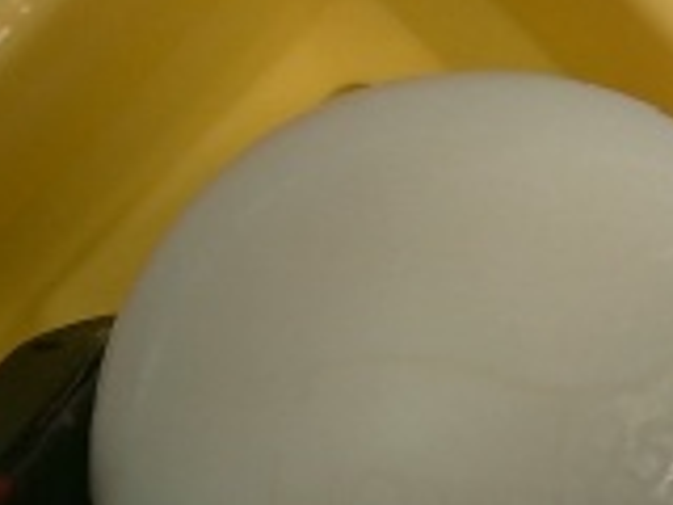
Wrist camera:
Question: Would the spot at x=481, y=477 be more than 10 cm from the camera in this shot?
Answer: no

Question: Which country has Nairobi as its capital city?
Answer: Kenya

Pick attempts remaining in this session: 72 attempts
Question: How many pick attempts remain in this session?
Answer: There are 72 pick attempts remaining in this session.

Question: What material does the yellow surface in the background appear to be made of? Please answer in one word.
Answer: Plastic

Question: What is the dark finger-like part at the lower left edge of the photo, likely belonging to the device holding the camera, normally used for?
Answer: Gripping and holding objects.

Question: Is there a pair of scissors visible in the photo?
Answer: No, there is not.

